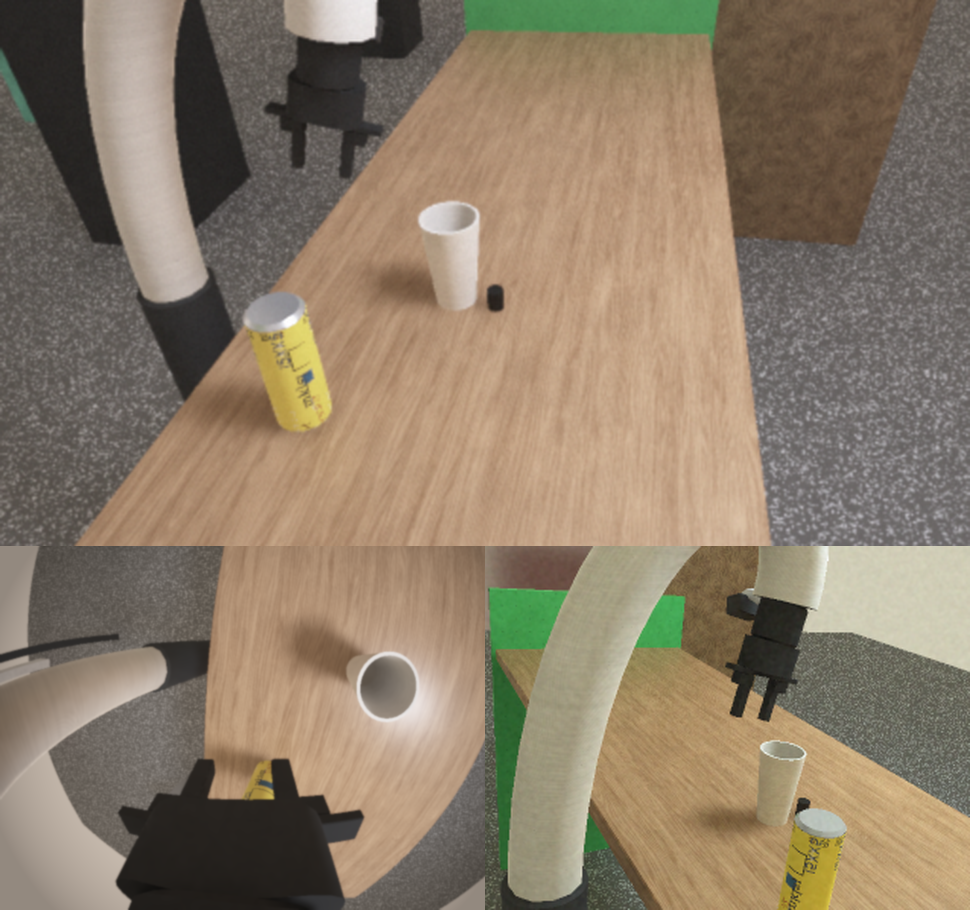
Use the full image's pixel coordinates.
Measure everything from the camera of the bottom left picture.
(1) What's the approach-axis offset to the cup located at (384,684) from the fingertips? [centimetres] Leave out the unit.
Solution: 11.1
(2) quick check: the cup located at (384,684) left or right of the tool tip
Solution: right
